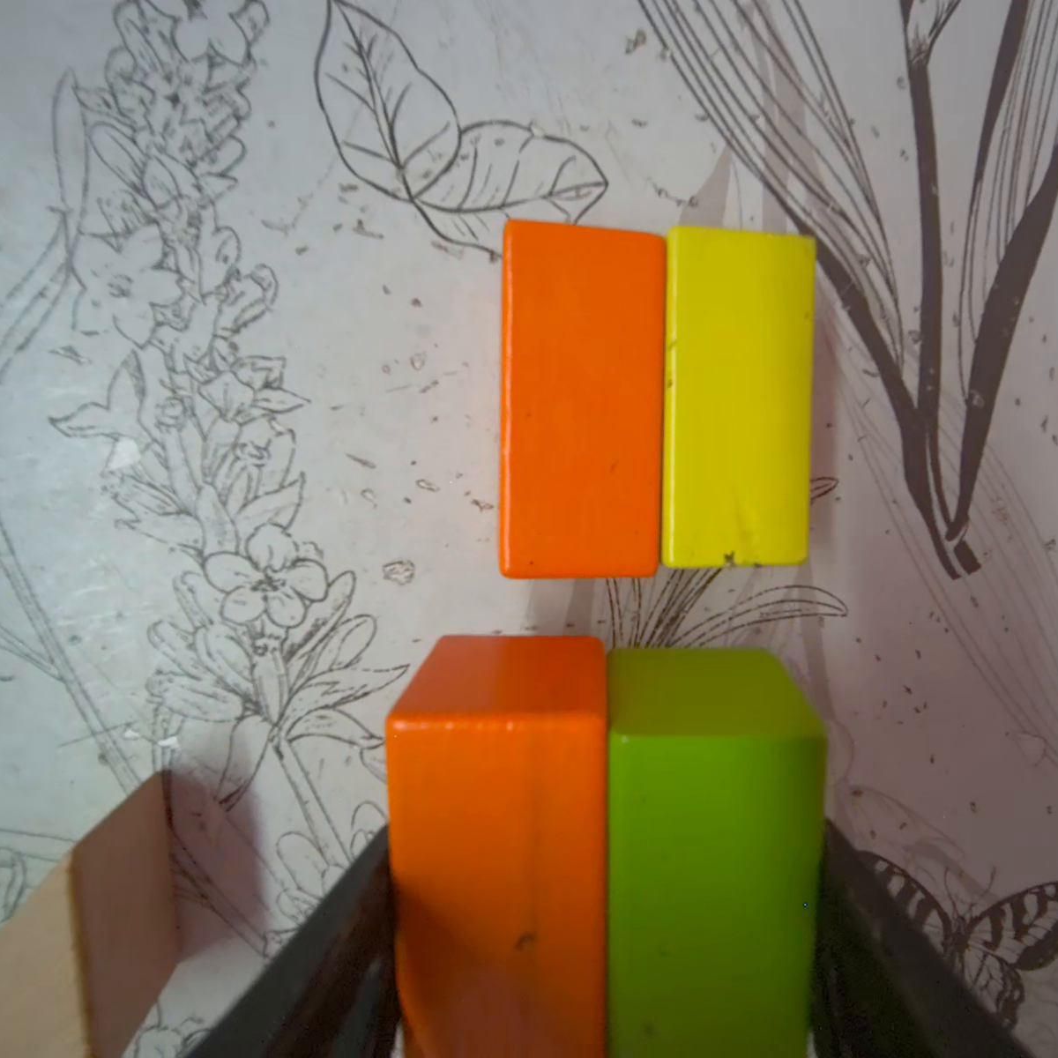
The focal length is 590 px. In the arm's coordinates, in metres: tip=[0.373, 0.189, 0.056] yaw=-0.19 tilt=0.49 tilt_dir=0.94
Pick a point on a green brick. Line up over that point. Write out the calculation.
Green brick: at (716, 853)
Going straight down, the gripper lands at: (609, 857)
Offset right in the picture ≈ 0.011 m
Offset up in the picture ≈ 0.008 m
Picture right, in the arm's axes = (cos(yaw), sin(yaw)) = (cos(-0.19), sin(-0.19)) = (0.982, -0.189)
Picture up, in the arm's axes = (-sin(yaw), cos(yaw)) = (0.189, 0.982)
Move = offset right × picture right + offset up × picture up = 0.011 × (0.982, -0.189) + 0.008 × (0.189, 0.982) = (0.012, 0.006) m
Target = tip + move = (0.373, 0.189) + (0.012, 0.006) = (0.385, 0.195) m
Length of the move = √(0.012² + 0.006²) = 0.013 m
Lined up already (within 0.02 m)? 0.013 < 0.02, so yes
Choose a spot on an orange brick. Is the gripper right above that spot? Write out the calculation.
Orange brick: at (577, 399)
Going straight down, the gripper lands at: (609, 857)
Offset right in the picture ≈ -0.003 m
Offset up in the picture ≈ 0.070 m
Picture right, in the arm's axes = (cos(yaw), sin(yaw)) = (cos(-0.19), sin(-0.19)) = (0.982, -0.189)
Picture up, in the arm's axes = (-sin(yaw), cos(yaw)) = (0.189, 0.982)
Move = offset right × picture right + offset up × picture up = -0.003 × (0.982, -0.189) + 0.070 × (0.189, 0.982) = (0.010, 0.069) m
Target = tip + move = (0.373, 0.189) + (0.010, 0.069) = (0.383, 0.258) m
Length of the move = √(0.010² + 0.069²) = 0.070 m
Lined up (within 0.02 m)? 0.070 ≥ 0.02, so no
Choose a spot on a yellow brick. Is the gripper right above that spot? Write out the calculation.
Yellow brick: at (737, 395)
Going straight down, the gripper lands at: (609, 857)
Offset right in the picture ≈ 0.028 m
Offset up in the picture ≈ 0.072 m
Picture right, in the arm's axes = (cos(yaw), sin(yaw)) = (cos(-0.19), sin(-0.19)) = (0.982, -0.189)
Picture up, in the arm's axes = (-sin(yaw), cos(yaw)) = (0.189, 0.982)
Move = offset right × picture right + offset up × picture up = 0.028 × (0.982, -0.189) + 0.072 × (0.189, 0.982) = (0.041, 0.065) m
Target = tip + move = (0.373, 0.189) + (0.041, 0.065) = (0.414, 0.254) m
Length of the move = √(0.041² + 0.065²) = 0.077 m
Lined up (within 0.02 m)? 0.077 ≥ 0.02, so no
